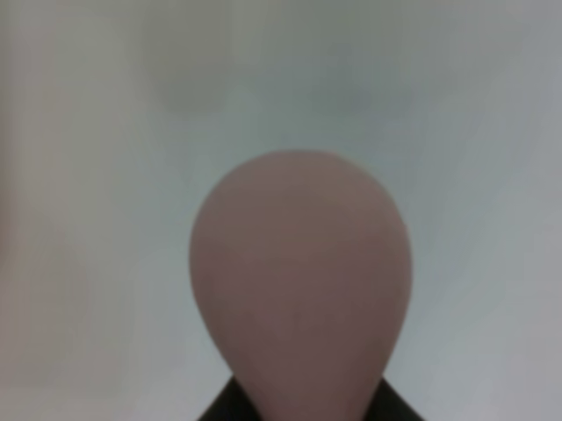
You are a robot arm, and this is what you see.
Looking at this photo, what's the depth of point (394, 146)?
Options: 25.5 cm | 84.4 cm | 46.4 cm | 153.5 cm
25.5 cm

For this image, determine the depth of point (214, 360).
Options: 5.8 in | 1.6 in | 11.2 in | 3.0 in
11.2 in

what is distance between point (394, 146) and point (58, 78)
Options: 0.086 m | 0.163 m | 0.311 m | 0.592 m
0.163 m

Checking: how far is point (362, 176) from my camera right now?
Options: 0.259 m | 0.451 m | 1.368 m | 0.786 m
0.259 m

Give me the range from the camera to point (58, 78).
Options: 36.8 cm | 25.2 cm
25.2 cm

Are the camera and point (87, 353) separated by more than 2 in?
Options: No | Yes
Yes

